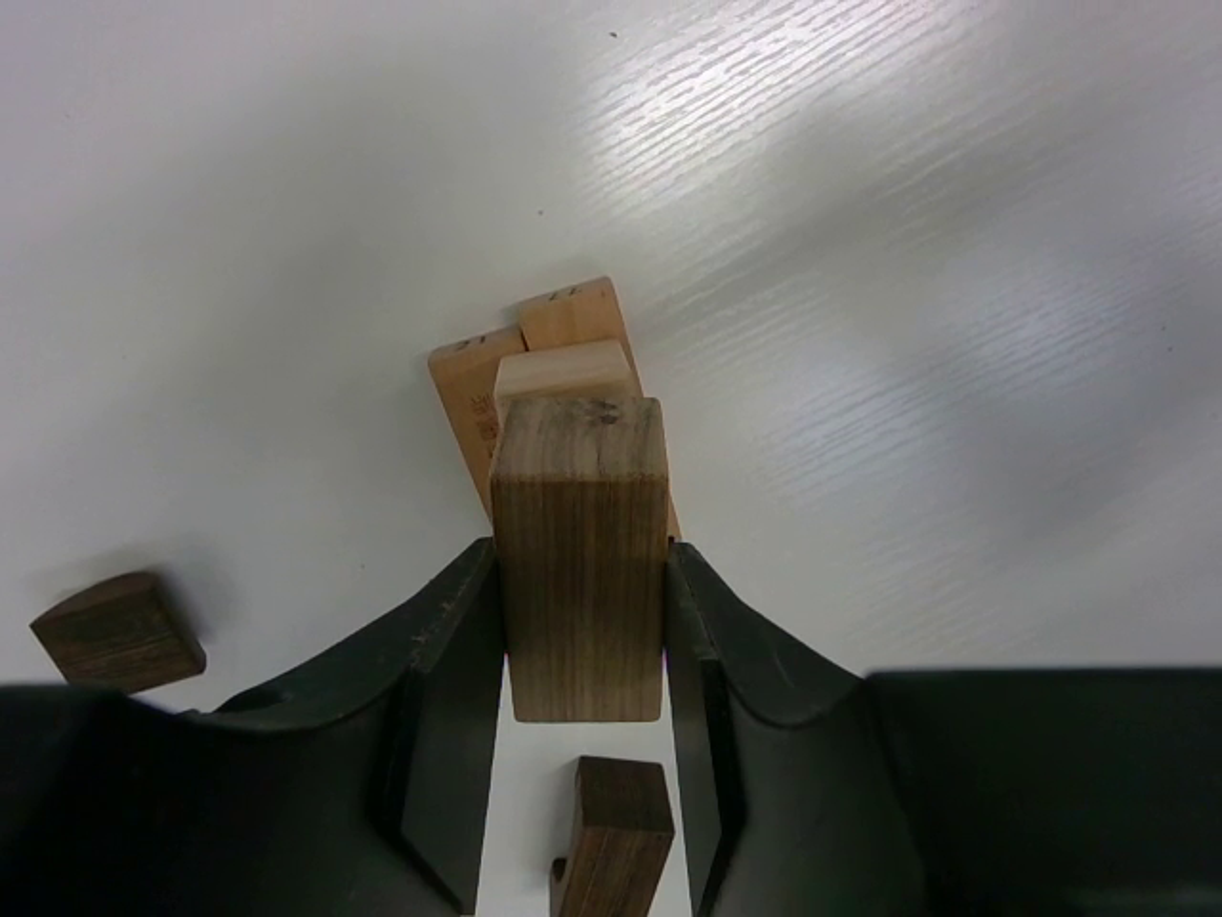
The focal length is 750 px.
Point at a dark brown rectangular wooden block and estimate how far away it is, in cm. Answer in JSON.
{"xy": [579, 467], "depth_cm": 12.3}
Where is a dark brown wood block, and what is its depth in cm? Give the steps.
Pixel: (117, 635)
Endpoints: (86, 589), (148, 687)
Span in pixels = √((148 - 86)² + (687 - 589)²) = 116 px
Physical span ≈ 3.2 cm
Distance from the camera = focal length × physical span / span in pixels = 750 × 3.2 / 116 = 20.7 cm
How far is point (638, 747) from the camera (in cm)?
25.4
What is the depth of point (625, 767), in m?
0.253
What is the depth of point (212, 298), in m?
0.186
